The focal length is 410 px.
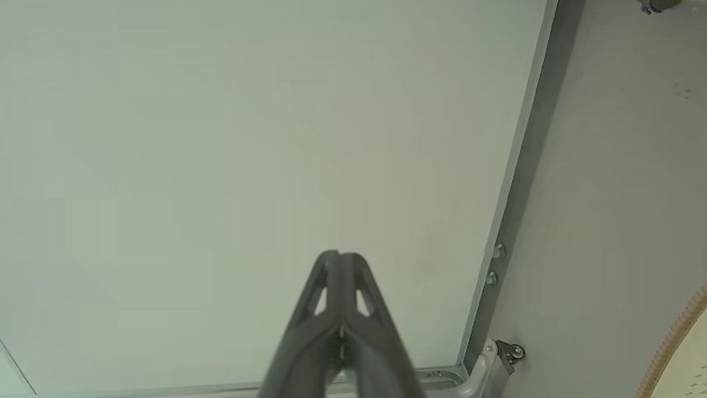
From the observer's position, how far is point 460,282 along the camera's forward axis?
0.98 metres

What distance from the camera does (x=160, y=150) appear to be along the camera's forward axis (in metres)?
0.73

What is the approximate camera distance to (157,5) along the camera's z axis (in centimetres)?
62.9

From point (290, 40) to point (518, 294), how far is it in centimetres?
73.7

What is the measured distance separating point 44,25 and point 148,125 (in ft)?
0.69

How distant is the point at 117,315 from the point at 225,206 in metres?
0.40

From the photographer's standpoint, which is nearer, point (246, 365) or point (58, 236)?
point (58, 236)

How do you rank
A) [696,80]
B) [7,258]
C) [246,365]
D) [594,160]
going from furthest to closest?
[246,365] → [7,258] → [594,160] → [696,80]

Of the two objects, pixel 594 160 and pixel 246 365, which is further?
pixel 246 365

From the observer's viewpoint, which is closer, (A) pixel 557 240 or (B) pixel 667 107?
(B) pixel 667 107

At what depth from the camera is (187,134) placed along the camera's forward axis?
0.73 meters

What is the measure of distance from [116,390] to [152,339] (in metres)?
0.23

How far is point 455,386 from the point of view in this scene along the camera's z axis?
1021mm

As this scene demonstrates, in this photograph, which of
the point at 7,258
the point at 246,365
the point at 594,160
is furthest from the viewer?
the point at 246,365

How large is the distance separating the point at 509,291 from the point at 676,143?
527 millimetres

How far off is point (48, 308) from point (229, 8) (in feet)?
2.54

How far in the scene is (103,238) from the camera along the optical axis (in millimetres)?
797

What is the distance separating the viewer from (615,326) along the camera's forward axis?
664mm

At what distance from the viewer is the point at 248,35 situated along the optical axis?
66.8 cm

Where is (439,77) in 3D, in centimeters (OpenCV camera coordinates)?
(15.0, -21.3, 74.3)

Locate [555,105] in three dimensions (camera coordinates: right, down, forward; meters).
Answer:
(0.386, -0.176, 0.810)

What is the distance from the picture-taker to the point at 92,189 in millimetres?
746

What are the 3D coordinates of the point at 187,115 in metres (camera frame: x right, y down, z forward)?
(-0.294, -0.147, 0.711)
